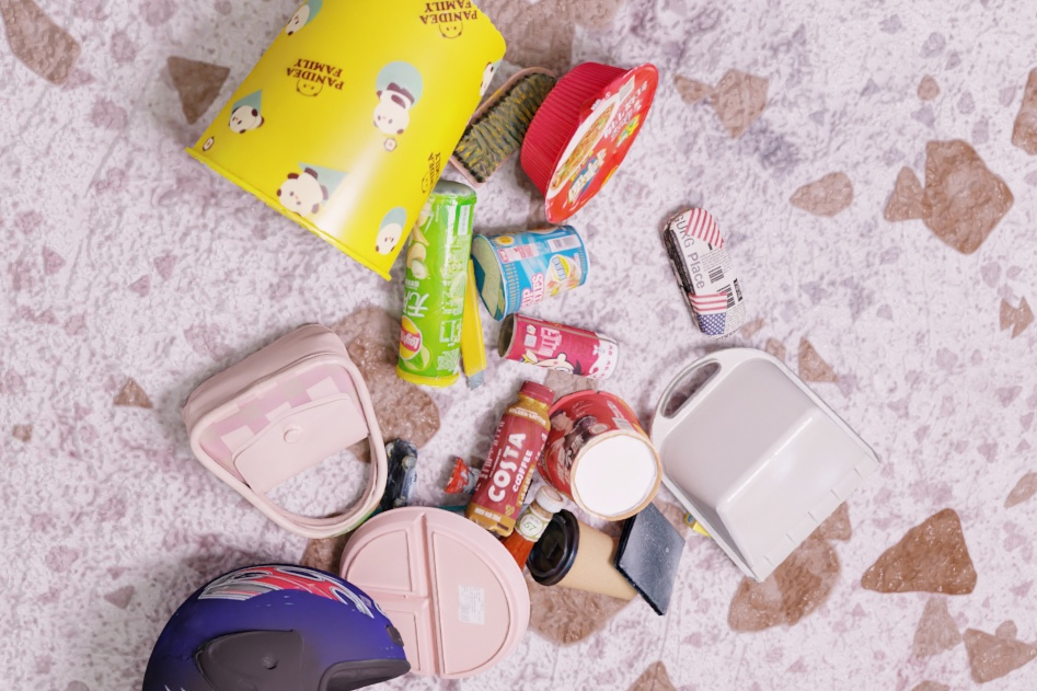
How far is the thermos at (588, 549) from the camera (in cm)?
120.6
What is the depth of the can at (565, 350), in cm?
115.3
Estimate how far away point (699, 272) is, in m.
1.154
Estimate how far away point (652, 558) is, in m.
1.204
